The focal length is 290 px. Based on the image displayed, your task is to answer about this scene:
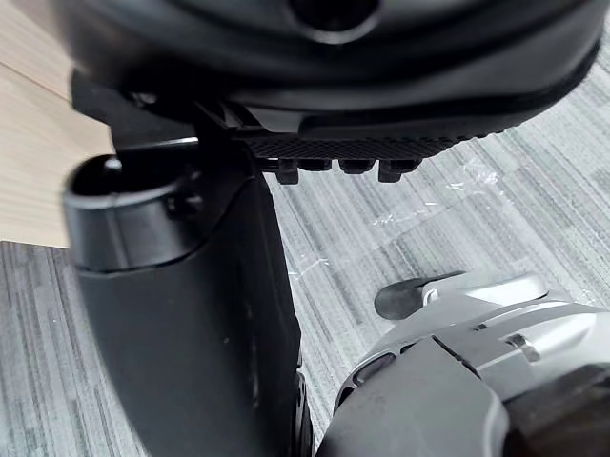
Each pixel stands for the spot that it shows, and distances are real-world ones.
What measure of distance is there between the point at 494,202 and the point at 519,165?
0.280 ft

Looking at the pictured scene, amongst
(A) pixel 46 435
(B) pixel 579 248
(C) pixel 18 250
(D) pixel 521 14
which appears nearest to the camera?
(D) pixel 521 14

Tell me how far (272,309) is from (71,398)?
3.225ft

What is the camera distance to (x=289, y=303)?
7.8cm

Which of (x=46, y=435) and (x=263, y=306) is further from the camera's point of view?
(x=46, y=435)

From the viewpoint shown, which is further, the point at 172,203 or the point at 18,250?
the point at 18,250

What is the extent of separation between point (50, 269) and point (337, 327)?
0.85 m

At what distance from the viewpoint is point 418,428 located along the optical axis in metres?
0.07

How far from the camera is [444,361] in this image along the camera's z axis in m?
0.09

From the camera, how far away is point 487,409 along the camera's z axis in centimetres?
6.8

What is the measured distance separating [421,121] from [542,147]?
640mm

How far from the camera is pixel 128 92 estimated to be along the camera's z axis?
0.05m

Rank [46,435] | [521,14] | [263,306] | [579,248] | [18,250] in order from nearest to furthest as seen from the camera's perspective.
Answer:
[521,14]
[263,306]
[579,248]
[46,435]
[18,250]

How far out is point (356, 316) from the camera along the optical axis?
1.871 ft

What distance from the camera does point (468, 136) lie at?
69mm

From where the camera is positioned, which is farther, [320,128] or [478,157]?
[478,157]

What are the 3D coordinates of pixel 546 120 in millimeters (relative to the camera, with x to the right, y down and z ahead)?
(447, -217, 539)

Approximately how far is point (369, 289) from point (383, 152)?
51.7 cm

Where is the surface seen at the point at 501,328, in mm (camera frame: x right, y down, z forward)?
(75, 37, 112)

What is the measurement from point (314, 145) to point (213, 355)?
57 mm

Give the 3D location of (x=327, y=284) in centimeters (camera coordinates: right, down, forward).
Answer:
(3.4, 10.5, 59.8)

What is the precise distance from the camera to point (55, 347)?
0.77 metres

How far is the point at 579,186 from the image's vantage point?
0.51 m
